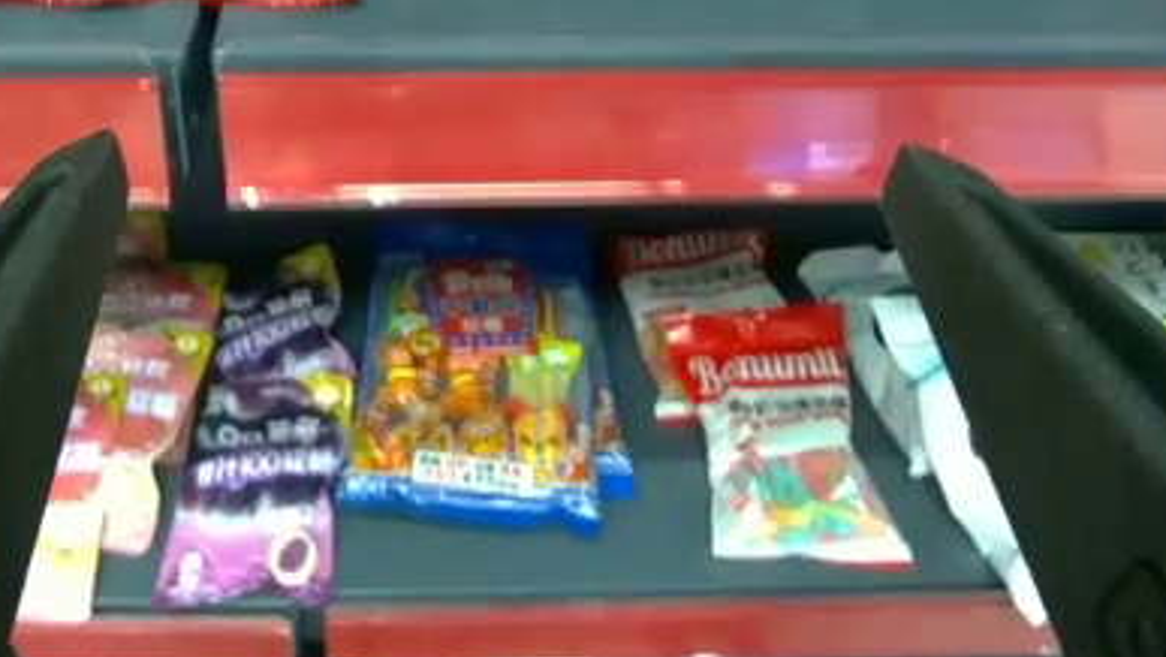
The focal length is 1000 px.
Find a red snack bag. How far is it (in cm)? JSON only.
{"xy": [757, 360], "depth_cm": 63.8}
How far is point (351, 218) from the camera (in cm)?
72.1
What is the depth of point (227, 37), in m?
0.30
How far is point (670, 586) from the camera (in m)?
0.57
